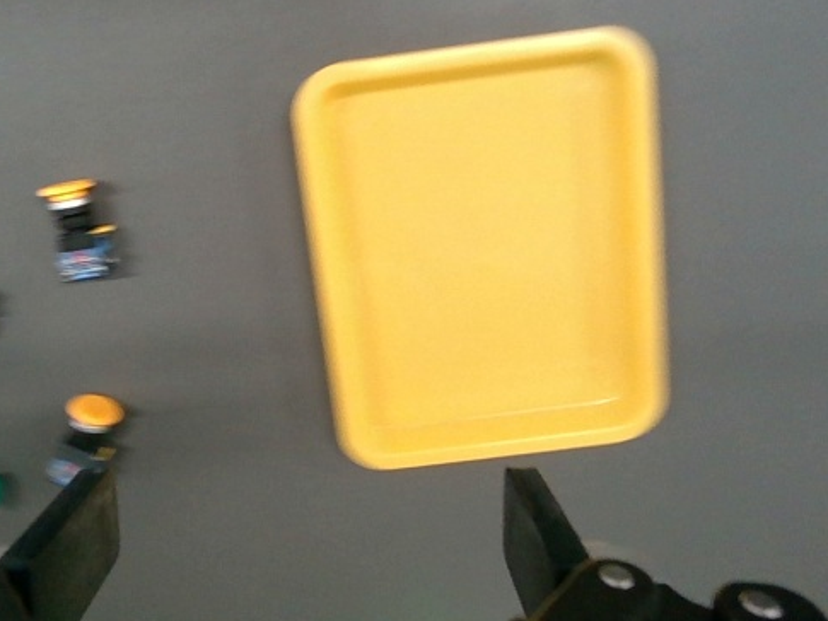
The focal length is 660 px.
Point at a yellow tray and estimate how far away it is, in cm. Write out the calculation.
Pixel: (482, 200)
Endpoints: (467, 47), (520, 453)
Size in pixels = sqrt((520 - 467)^2 + (453 - 47)^2) = 409 px
Real size ≈ 33.4 cm
Distance = focal length * real size / size in pixels = 660 * 33.4 / 409 = 53.9 cm
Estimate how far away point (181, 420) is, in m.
0.58
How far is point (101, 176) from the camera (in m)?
0.54
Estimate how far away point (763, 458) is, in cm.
57.9
